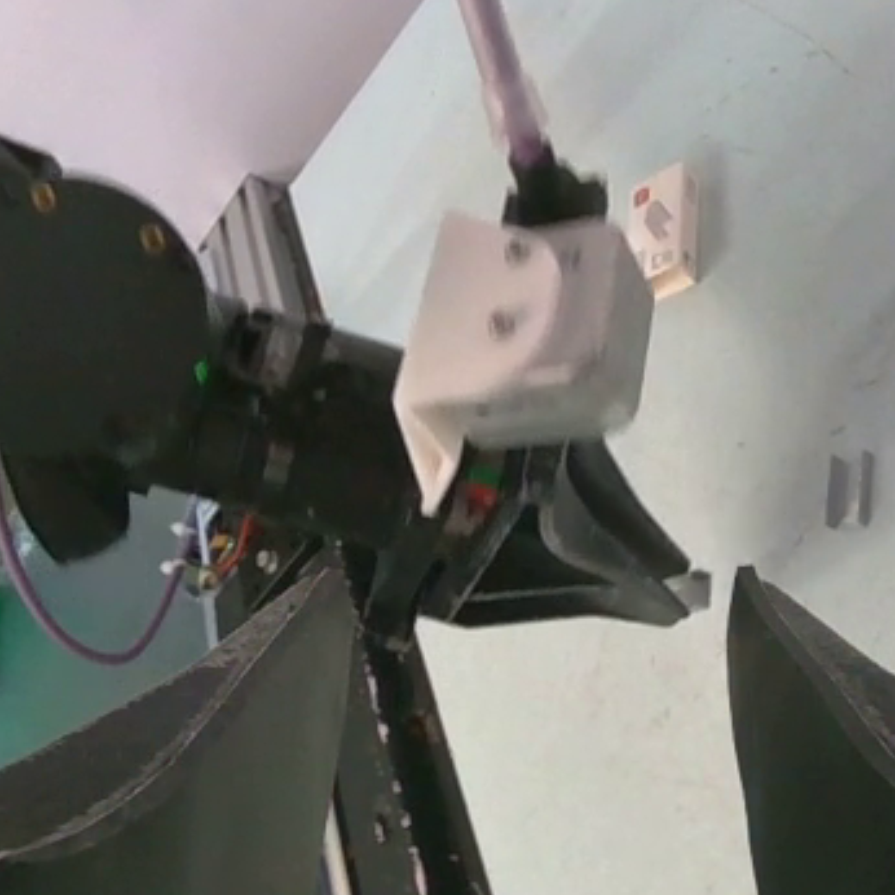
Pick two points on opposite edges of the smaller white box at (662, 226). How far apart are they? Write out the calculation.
Actual size ≈ 5.7 cm
Edge pixels: (662, 169), (662, 296)
Apparent size = 296 - 169 = 127 px
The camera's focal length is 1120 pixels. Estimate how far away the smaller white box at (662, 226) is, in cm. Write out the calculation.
Distance from the camera = focal length · actual size / apparent size = 1120 · 5.7 / 127 = 50.3 cm
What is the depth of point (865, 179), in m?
0.421
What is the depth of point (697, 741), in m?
0.392
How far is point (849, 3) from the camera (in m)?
0.457
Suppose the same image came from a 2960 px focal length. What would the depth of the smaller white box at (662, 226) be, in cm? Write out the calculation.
Distance from the camera = focal length · actual size / apparent size = 2960 · 5.7 / 127 = 132.9 cm
